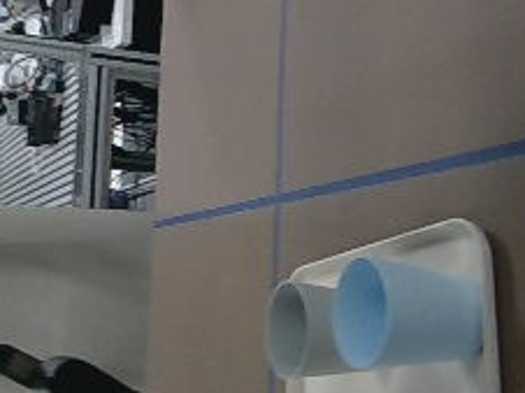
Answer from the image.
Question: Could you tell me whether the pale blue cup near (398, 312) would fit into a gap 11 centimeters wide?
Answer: Yes.

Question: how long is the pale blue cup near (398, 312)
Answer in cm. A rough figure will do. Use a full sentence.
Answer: End to end, the pale blue cup near (398, 312) spans about 10 centimeters.

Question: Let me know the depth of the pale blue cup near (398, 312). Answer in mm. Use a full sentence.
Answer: Relative to the camera, the pale blue cup near (398, 312) sits at a depth of 703 millimeters.

